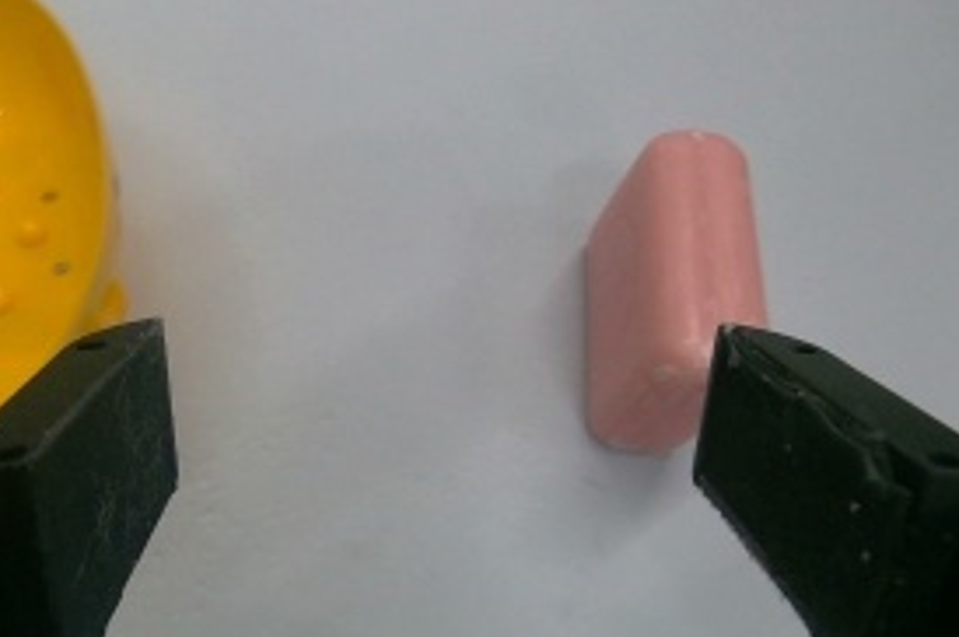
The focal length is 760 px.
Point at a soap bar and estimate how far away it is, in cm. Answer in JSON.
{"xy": [673, 285], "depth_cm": 18.4}
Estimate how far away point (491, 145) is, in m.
0.26
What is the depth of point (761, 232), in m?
0.26
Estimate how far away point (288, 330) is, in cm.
22.2
